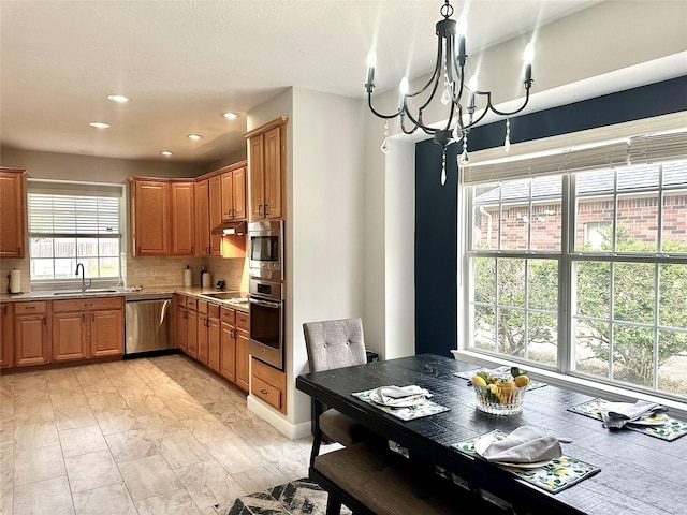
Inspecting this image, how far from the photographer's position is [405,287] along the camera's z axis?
3.92 meters

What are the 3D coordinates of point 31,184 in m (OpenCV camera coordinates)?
(-3.91, -0.92, 6.04)

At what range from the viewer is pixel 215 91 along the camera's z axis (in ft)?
12.2

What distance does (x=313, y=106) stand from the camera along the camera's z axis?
12.1ft

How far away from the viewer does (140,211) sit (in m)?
6.37

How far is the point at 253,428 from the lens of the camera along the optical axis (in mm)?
3832

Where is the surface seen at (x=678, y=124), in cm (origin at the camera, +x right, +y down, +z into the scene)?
(164, -65, 236)

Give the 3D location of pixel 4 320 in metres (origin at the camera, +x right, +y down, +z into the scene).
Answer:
(-3.75, 0.70, 5.34)

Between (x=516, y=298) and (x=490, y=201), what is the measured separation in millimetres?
719

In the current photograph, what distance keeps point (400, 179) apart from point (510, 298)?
49.4 inches

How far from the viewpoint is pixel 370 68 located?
1977mm

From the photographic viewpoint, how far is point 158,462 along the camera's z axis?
321cm

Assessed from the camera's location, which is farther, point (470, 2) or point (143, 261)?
point (143, 261)

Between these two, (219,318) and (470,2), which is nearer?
(470,2)

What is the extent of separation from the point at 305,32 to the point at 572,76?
1.45 metres

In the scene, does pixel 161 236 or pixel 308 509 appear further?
pixel 161 236

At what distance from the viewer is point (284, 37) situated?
2.75 metres

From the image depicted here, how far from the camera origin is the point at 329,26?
2.61 metres

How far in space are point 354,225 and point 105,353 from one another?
387 centimetres

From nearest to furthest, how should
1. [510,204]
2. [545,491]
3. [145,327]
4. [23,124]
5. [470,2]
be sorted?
1. [545,491]
2. [470,2]
3. [510,204]
4. [23,124]
5. [145,327]

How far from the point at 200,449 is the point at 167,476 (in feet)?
1.38

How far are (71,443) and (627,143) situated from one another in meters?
4.14

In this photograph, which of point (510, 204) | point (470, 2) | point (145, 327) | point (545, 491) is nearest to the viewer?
point (545, 491)
